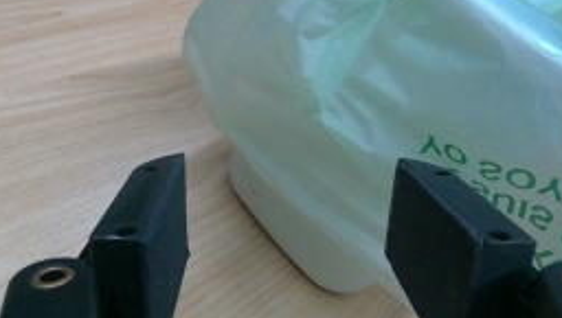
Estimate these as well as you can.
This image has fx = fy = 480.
Less than 10 centimeters from the camera: is that where the surface at (66,191) is? (Y/N)
N

I need to know which of the surface at (148,47) and the white bin at (297,231) is farther from the camera.
the surface at (148,47)

Is the gap between the camera and the surface at (376,82) smaller than 30 centimeters? (Y/N)
Y

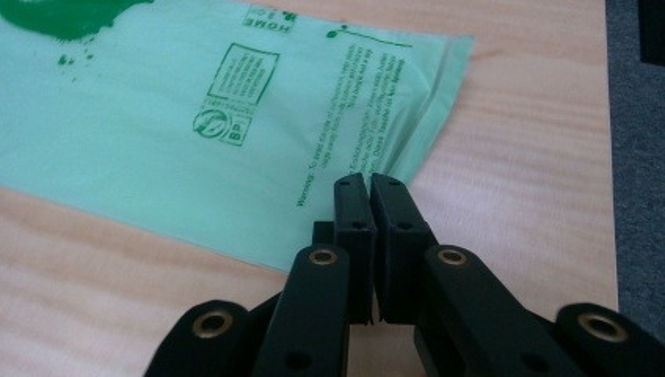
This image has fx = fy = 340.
Less than 21 centimeters from the camera: is that where the green bag at (195,134) is? (Y/N)
Y

I need to know which of the surface at (151,300) and the surface at (497,294) is farther from the camera.
the surface at (151,300)

Is the gap between the camera and the surface at (433,338) smaller than 10 centimeters? (Y/N)
Y

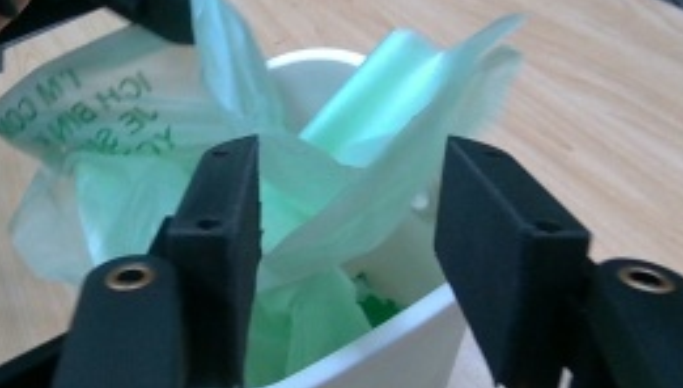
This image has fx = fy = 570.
Less than 40 centimeters from the camera: is that where the surface at (142,197) is? (Y/N)
Y

I need to know which of the surface at (315,32) and the surface at (155,32) is farther from the camera.
the surface at (315,32)

Is the gap between the camera and the surface at (430,3) smaller than 100 centimeters? (Y/N)
Y

